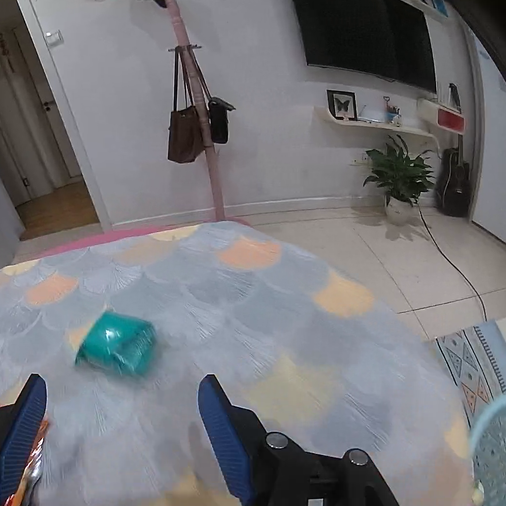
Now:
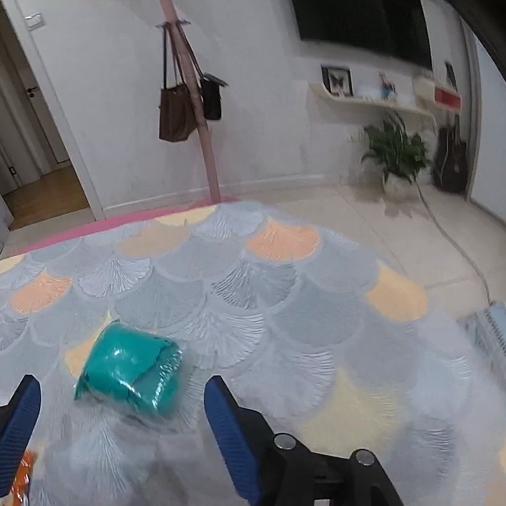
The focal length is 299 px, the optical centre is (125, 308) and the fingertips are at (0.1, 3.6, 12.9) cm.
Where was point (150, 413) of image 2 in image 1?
[130, 374]
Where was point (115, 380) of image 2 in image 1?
[106, 351]
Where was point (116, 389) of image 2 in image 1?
[106, 357]
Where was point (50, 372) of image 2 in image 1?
[57, 349]
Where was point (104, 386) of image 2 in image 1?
[96, 355]
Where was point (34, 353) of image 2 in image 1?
[44, 335]
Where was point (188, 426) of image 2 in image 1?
[160, 387]
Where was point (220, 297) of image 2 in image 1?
[192, 295]
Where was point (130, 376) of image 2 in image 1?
[116, 348]
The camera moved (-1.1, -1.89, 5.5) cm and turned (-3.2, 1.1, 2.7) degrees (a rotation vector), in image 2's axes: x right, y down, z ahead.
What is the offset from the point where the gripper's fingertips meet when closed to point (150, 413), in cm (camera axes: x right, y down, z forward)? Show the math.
In image 1: (130, 374)
Lens distortion: too large to triangulate
Depth by eye ≈ 13.4 cm
Right of the camera ≈ 1.2 cm
Down from the camera ≈ 4.9 cm
From the fingertips = (right, down, depth) - fingertips = (1.2, 4.9, 13.4) - (0.1, 3.6, 12.9) = (1.1, 1.3, 0.5) cm
Between the fingers? maybe
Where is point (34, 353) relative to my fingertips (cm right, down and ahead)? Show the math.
In image 1: (44, 335)
Lens distortion: small
Corrected for the turn = (44, 335) rotated by (3.2, -1.1, -2.7) degrees = (39, 322)
Shift in y = 322 - 353 = -31 px
Pixels from centre = 322 - 308 = 14 px
Depth = (focal length · move down - pixels from centre · move ahead) / shift = (299 · (-1.89) - 14 · 5.5) / (-31) = (-565.11 - 77) / (-31) = -642.11 / (-31) = 20.7 cm
Right of the camera ≈ -6.6 cm
Down from the camera ≈ 3.2 cm
From the fingertips = (right, down, depth) - fingertips = (-6.6, 3.2, 20.7) - (0.1, 3.6, 12.9) = (-6.7, -0.4, 7.8) cm
Between the fingers? no
